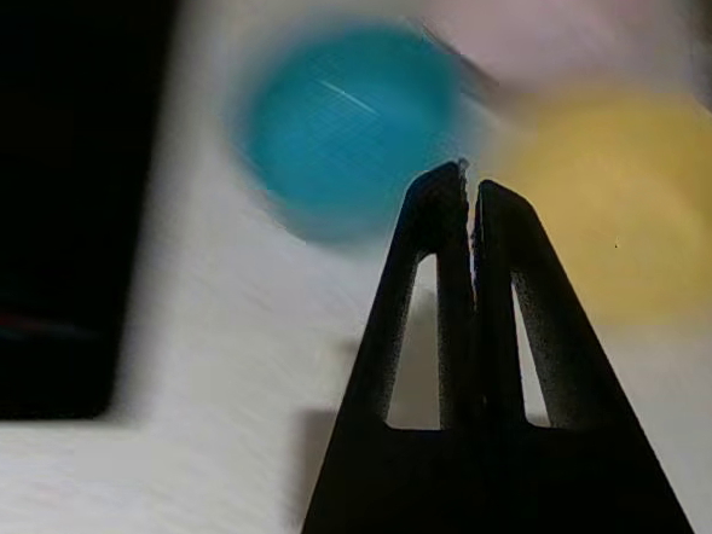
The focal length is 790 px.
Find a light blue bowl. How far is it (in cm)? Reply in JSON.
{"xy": [353, 108], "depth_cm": 39.5}
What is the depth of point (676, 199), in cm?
37.6
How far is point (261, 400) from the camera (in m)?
0.358
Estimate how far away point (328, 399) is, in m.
0.357
